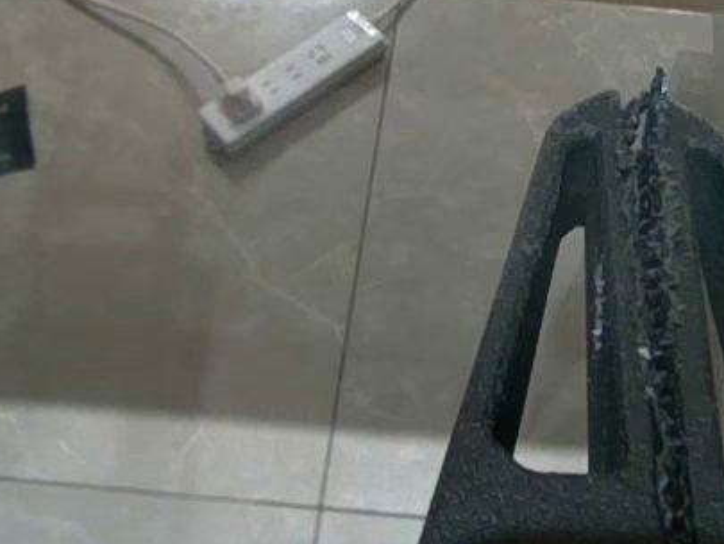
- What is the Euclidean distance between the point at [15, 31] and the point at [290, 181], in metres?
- My estimate is 0.4 metres.
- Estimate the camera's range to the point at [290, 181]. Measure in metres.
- About 1.2 metres.
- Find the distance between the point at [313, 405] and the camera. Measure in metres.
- 1.1 metres.
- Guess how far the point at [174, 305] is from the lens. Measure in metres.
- Roughly 1.2 metres from the viewpoint.
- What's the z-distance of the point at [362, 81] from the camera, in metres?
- It's 1.3 metres away.
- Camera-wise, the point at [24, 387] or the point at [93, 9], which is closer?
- The point at [24, 387] sits closer.
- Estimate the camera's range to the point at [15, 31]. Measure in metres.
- 1.3 metres or so.
